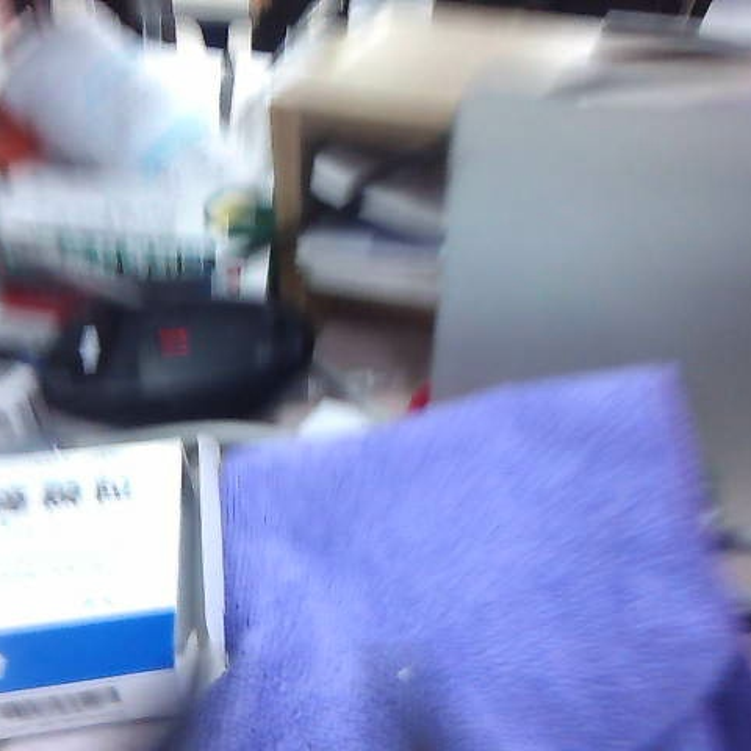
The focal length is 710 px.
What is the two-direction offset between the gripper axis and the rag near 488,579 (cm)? 4.1 cm right, 7.4 cm down
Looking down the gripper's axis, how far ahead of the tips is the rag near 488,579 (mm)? 80 mm
